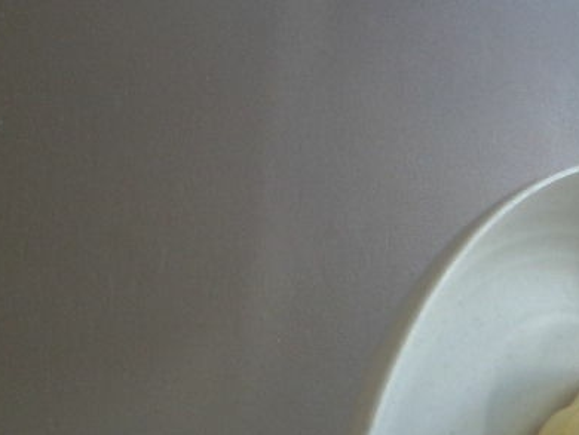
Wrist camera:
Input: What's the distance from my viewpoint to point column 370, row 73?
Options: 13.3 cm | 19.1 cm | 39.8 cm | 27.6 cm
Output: 39.8 cm
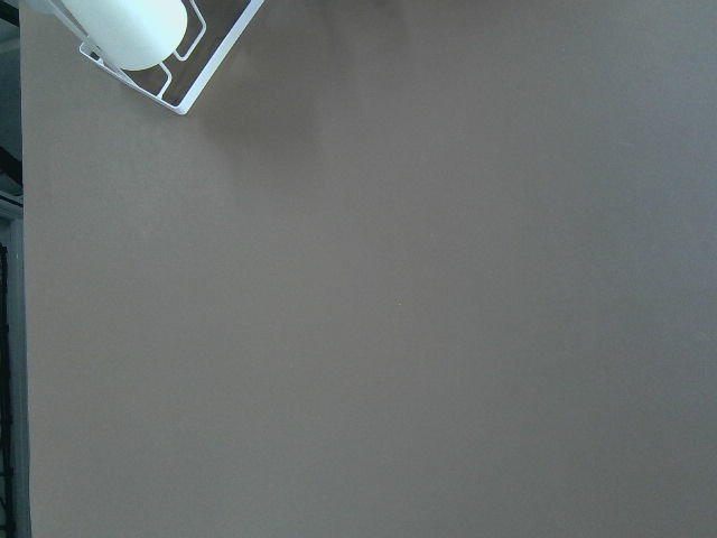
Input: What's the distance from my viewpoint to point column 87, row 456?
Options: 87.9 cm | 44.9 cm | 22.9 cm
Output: 44.9 cm
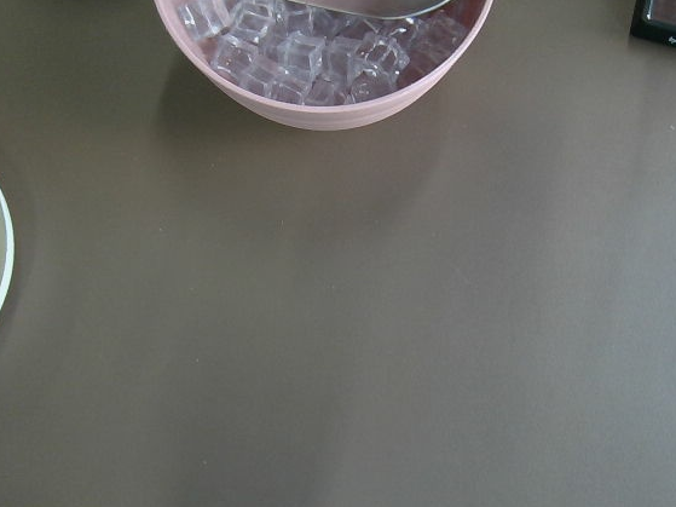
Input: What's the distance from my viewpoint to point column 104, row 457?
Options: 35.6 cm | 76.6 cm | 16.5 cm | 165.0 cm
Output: 35.6 cm
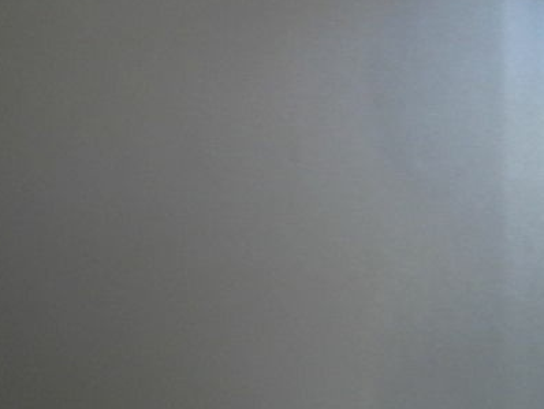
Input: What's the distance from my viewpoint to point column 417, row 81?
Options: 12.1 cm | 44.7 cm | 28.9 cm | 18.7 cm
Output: 44.7 cm
